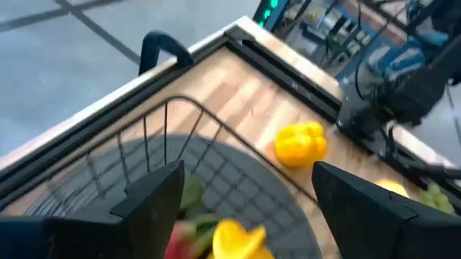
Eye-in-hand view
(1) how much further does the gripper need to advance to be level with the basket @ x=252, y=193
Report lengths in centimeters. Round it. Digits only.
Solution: 20
